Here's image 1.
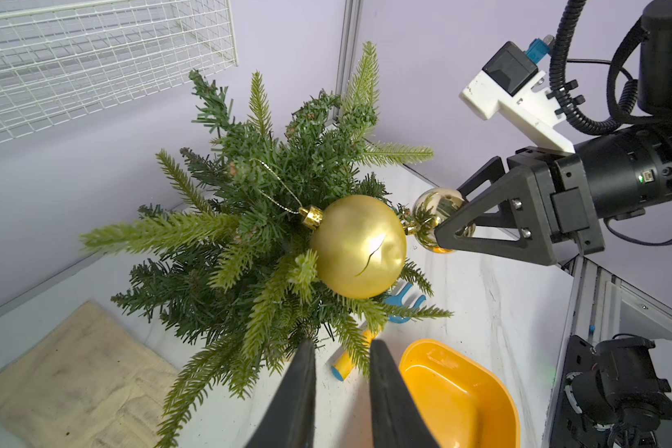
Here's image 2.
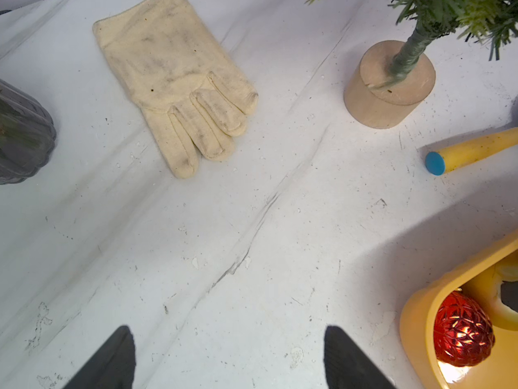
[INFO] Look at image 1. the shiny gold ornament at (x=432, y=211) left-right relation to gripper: right
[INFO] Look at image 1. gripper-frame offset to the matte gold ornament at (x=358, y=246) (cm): right: 0.6; up: 0.1; forward: 5.7
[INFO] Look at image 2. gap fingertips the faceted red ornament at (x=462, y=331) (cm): 24.3
